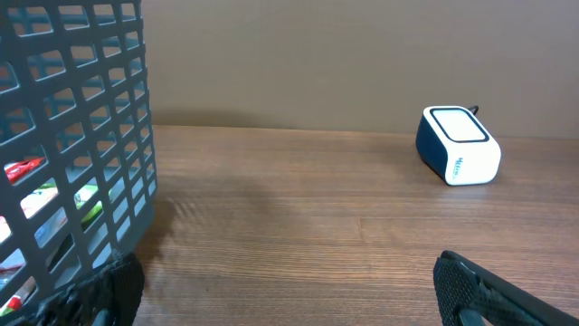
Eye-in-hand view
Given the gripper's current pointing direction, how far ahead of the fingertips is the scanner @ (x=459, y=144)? About 33.5 cm along the axis.
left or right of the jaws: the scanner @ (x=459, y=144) Right, as far as I can tell.
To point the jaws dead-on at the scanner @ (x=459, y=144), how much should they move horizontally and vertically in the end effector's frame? Move 25.3 cm right and 9.4 cm down.
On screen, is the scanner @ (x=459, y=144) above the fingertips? Yes.
